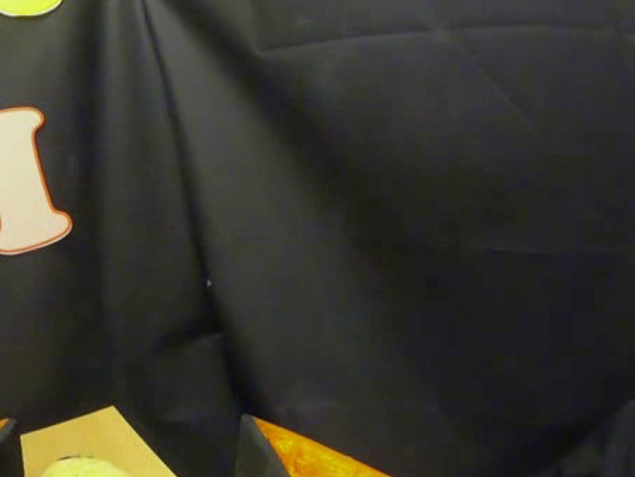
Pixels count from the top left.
3D dist the spot at (34, 143) to the spot at (456, 72) = 77.7 cm
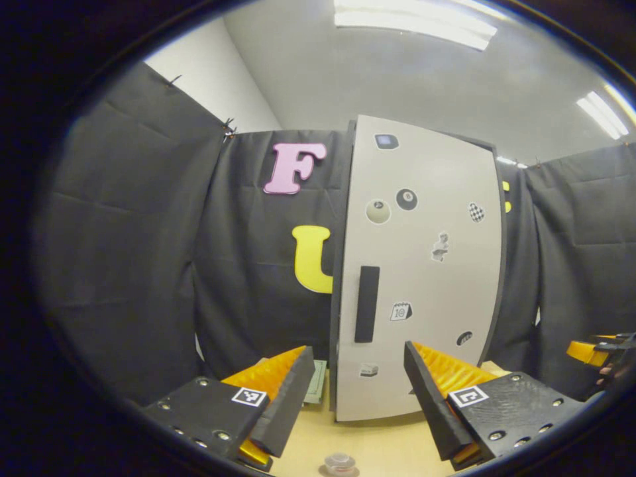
3D dist the spot at (290, 364) to the spot at (440, 331) = 39.5 cm
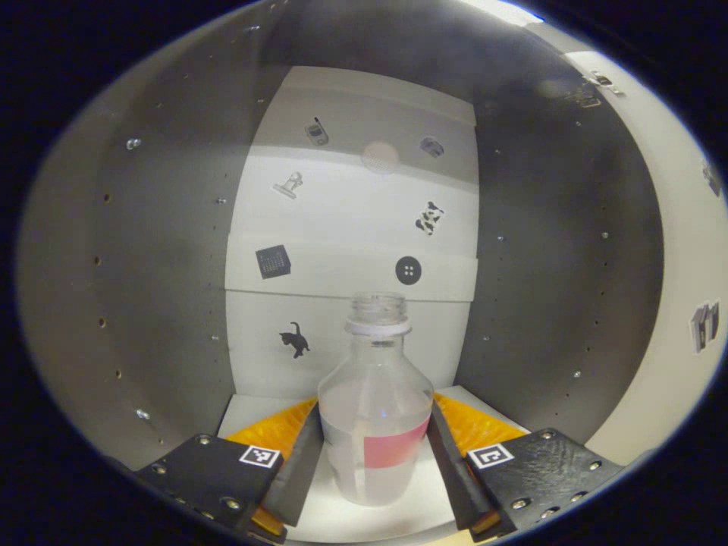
3D dist the white back panel at (346, 220) to the spot at (325, 122) = 18.9 cm
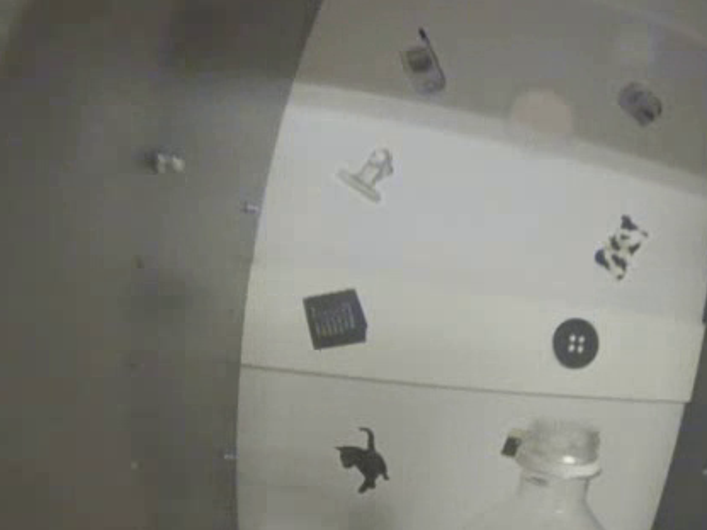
3D dist the spot at (408, 272) to the spot at (136, 323) = 25.0 cm
